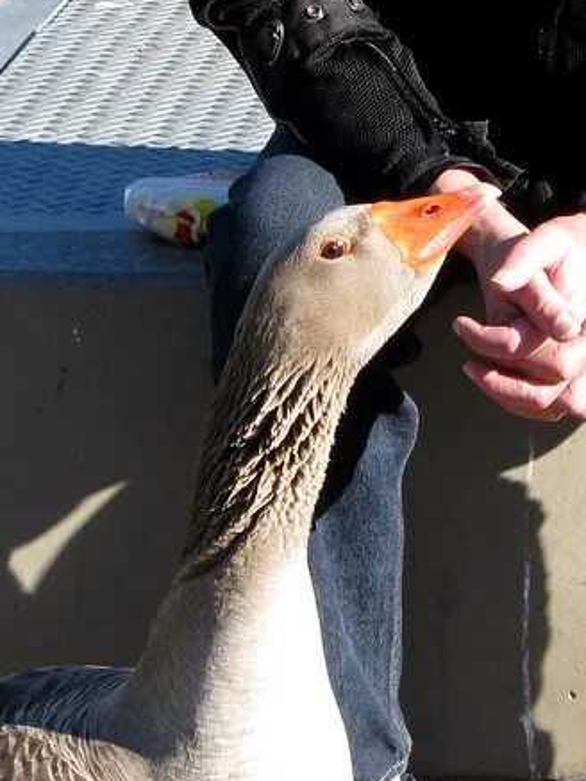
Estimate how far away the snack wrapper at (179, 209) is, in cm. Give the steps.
Endpoints: (123, 208), (228, 199)
Physical size ≈ 14.1 cm
Size in pixels = √((228 − 123)² + (208 − 199)²) = 105 px
Focal length ≈ 2400 px
Distance = focal length × physical size ÷ size in pixels = 2400 × 14.1 ÷ 105 = 322.3 cm
